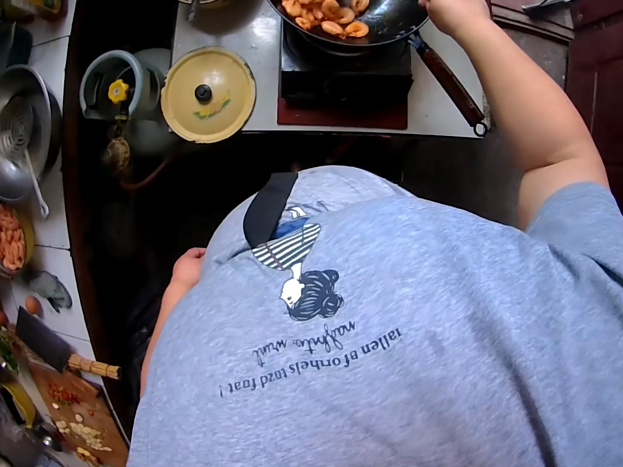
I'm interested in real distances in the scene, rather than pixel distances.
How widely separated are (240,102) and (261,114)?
0.194 feet

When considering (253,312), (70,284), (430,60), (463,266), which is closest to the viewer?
(463,266)

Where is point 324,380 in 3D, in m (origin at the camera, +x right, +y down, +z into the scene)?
(0.007, 0.083, 0.172)

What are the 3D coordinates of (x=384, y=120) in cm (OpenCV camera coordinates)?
(17.2, -25.9, 72.2)

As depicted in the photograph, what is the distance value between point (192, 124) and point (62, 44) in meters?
0.39

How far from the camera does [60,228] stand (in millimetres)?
610

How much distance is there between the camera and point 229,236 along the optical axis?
0.36 metres

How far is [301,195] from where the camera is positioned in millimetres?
343

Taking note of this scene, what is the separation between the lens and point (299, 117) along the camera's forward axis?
71.6cm

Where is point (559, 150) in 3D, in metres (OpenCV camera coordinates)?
(0.261, -0.075, 0.266)

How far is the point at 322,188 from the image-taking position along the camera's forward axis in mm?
348

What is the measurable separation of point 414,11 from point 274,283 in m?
0.58

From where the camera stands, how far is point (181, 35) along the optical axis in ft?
2.18

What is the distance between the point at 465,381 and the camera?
0.492ft

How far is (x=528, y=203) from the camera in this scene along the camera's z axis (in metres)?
0.29

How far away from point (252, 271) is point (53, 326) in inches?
31.91

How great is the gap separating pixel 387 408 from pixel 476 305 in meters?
0.07

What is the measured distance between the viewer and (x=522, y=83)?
28.0 cm

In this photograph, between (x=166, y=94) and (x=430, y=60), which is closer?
(x=430, y=60)

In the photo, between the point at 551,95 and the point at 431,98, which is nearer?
the point at 551,95

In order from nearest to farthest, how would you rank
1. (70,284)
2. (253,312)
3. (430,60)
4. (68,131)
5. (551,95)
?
(253,312) → (551,95) → (430,60) → (68,131) → (70,284)

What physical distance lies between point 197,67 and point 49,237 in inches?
21.99
